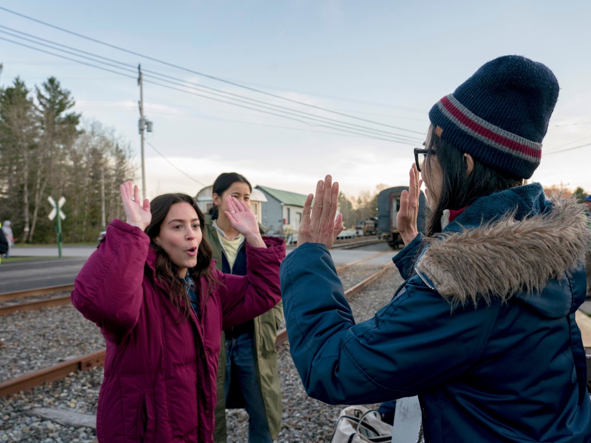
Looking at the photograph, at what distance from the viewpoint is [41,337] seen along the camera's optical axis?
6.64m

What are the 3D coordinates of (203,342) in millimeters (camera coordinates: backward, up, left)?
(-2173, -612, 460)

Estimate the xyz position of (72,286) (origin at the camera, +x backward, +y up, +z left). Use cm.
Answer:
(-1099, -164, 563)

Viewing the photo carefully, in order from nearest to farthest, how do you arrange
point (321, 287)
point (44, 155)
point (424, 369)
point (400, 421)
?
point (424, 369)
point (321, 287)
point (400, 421)
point (44, 155)

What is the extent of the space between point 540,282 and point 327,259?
567 mm

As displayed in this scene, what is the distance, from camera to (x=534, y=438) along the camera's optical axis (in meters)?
1.02

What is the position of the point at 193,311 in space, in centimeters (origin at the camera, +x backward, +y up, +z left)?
(-220, -46, 52)

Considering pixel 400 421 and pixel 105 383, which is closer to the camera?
pixel 400 421

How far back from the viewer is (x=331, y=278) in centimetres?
123

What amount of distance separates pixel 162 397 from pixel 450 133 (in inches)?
66.0

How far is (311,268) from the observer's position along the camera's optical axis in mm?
1245

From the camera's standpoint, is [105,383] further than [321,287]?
Yes

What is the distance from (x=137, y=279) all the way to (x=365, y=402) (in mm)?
1234

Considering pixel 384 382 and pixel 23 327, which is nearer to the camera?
pixel 384 382

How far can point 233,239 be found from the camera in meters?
3.61

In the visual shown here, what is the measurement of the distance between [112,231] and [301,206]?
41.9 metres

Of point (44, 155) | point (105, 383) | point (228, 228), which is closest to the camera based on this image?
point (105, 383)

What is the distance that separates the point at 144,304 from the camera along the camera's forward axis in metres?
2.08

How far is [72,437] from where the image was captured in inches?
143

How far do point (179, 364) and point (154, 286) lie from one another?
1.31 ft

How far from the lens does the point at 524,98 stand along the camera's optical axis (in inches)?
46.1

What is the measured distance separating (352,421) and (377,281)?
1061 centimetres

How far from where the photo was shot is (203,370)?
2147mm
